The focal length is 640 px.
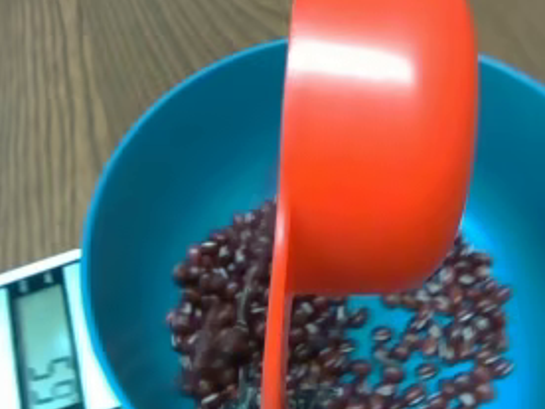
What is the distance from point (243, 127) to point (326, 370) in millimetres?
93

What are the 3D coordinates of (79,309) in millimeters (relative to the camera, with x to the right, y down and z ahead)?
(-76, 42, 258)

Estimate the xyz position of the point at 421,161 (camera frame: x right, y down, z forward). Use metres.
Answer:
(0.022, -0.006, 0.094)

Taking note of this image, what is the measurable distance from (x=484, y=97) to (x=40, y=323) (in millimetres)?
191

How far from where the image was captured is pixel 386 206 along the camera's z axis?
0.313 ft

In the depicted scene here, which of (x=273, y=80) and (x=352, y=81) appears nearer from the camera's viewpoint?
(x=352, y=81)

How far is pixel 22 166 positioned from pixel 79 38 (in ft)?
0.320

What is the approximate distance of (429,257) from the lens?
0.342 feet

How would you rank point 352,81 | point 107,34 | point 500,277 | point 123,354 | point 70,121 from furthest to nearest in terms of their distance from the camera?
1. point 107,34
2. point 70,121
3. point 500,277
4. point 123,354
5. point 352,81

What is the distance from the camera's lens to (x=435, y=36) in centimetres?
9.6

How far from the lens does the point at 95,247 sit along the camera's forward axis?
18.3 centimetres

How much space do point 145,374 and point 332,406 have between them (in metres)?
0.064

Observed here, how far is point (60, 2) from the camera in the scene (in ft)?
1.311

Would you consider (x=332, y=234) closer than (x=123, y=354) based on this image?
Yes

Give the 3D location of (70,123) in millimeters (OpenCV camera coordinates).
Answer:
(-107, -43, 342)

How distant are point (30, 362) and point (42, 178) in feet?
0.341

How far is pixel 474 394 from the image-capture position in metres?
0.216

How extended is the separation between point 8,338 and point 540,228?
206 millimetres

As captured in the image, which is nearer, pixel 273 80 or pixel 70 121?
pixel 273 80

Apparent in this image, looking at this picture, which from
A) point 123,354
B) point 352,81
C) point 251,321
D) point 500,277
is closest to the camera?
point 352,81

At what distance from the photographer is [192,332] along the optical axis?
0.701 ft

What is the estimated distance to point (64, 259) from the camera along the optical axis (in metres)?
0.272

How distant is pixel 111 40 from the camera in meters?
0.380
